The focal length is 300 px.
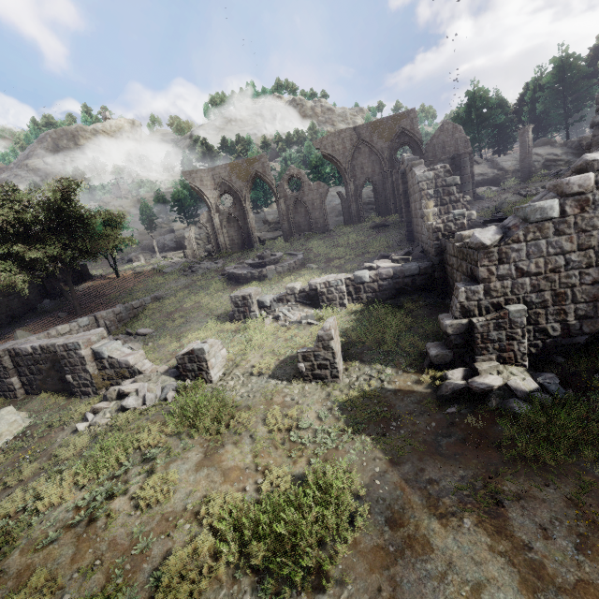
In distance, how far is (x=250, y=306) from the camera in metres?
15.4

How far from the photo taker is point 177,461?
738cm

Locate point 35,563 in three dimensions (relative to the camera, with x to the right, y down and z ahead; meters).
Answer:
(-4.82, 4.82, 5.46)

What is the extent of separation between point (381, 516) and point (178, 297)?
784 inches

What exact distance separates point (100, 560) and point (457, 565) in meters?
6.33

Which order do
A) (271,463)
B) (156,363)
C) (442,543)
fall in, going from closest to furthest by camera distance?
(442,543)
(271,463)
(156,363)

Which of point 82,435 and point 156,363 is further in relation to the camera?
point 156,363

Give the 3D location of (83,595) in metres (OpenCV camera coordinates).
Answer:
(-3.68, 5.06, 5.11)

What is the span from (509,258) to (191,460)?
32.2ft

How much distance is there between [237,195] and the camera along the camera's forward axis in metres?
34.4

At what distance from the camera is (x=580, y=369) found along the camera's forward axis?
7887mm

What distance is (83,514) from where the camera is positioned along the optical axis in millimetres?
6301

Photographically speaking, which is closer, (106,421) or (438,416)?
(438,416)

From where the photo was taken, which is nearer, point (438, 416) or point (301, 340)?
point (438, 416)

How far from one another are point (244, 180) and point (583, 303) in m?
32.1

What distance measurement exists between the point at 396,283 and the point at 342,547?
34.7ft

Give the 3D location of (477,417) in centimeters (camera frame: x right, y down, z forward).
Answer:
(451, 299, 757)

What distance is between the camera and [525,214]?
788cm

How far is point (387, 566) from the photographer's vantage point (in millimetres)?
5105

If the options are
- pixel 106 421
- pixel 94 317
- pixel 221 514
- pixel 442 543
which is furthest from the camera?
pixel 94 317

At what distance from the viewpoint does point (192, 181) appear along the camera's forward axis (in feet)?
111

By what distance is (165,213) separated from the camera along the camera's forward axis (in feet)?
243

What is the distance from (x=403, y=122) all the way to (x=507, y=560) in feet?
111
